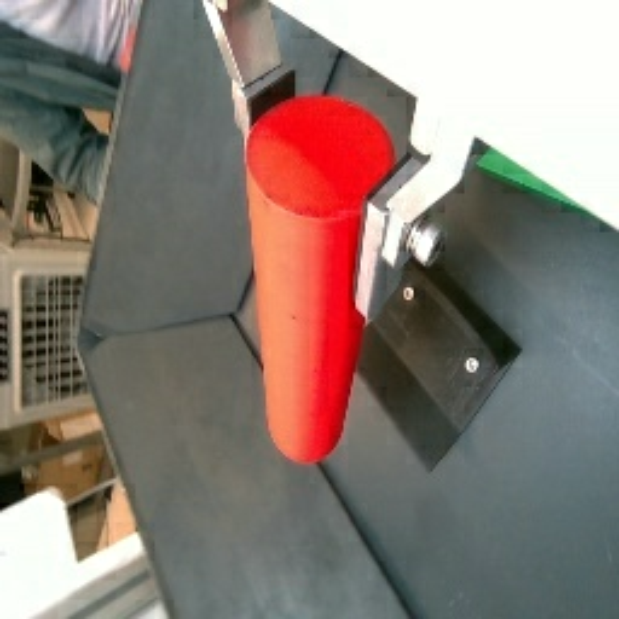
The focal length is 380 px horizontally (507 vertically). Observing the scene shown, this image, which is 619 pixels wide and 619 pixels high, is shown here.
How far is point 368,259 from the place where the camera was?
11.0 cm

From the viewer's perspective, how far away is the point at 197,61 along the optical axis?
422mm

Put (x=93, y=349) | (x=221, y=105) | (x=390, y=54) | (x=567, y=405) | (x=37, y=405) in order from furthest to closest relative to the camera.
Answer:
(x=37, y=405) > (x=93, y=349) > (x=221, y=105) > (x=567, y=405) > (x=390, y=54)

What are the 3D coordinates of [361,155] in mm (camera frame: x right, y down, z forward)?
(19, -36, 118)

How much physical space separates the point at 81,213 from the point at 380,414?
11.916 feet

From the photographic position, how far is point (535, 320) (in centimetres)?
30.6

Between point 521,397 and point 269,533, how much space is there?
0.283 metres

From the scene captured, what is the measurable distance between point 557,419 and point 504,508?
0.248 ft

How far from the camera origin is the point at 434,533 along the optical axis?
0.369 m

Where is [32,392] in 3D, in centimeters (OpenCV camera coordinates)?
(-104.0, 24.2, 144.0)

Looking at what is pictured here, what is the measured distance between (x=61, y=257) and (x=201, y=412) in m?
1.284

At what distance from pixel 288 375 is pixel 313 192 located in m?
0.073

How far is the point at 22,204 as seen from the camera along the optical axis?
2.298 m

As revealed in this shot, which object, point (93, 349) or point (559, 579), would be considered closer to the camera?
point (559, 579)

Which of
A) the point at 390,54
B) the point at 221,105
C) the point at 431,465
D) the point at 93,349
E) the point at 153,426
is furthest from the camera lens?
the point at 93,349

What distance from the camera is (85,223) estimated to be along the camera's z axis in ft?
10.682

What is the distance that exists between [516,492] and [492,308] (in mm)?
120

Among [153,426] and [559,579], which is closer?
[559,579]

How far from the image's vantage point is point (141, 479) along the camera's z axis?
18.59 inches

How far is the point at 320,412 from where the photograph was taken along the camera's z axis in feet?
0.597

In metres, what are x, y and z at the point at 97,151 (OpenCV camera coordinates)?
(-0.436, -0.253, 0.797)

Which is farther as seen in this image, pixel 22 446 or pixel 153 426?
pixel 22 446

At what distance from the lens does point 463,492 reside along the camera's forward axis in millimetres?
349
